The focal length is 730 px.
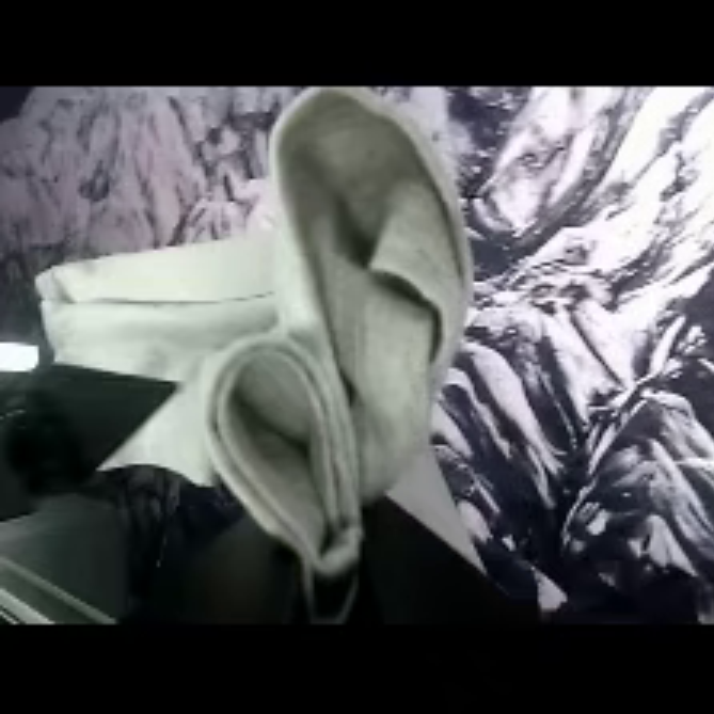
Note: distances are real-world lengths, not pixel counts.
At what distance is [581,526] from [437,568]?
28.5 centimetres

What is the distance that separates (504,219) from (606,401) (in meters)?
0.10

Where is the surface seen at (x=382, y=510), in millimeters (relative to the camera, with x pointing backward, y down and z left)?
(-141, 30, -5)

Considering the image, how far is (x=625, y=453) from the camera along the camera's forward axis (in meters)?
0.36

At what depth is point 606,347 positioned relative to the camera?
355 millimetres

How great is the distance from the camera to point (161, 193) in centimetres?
58.9

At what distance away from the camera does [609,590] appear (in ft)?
1.22

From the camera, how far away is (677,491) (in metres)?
0.34

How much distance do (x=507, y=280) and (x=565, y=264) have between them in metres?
0.03

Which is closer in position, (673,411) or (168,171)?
(673,411)

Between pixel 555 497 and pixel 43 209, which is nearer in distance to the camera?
pixel 555 497

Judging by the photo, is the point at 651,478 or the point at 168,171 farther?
the point at 168,171

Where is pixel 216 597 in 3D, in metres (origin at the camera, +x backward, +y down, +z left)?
(-0.102, 0.034, 0.020)

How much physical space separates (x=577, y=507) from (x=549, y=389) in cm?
6.2

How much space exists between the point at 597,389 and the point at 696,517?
7.2 centimetres

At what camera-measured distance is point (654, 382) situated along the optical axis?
0.34 meters

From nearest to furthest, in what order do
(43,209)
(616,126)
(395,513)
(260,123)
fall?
(395,513) < (616,126) < (260,123) < (43,209)

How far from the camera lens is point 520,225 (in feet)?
1.24

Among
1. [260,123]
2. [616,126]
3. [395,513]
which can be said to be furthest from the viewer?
[260,123]

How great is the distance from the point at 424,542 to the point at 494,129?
0.30 m

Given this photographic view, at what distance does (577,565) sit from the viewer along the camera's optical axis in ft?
1.25

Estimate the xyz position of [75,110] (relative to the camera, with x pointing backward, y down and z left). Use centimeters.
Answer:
(-67.1, -22.5, 25.7)

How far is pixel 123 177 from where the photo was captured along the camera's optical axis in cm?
62.7
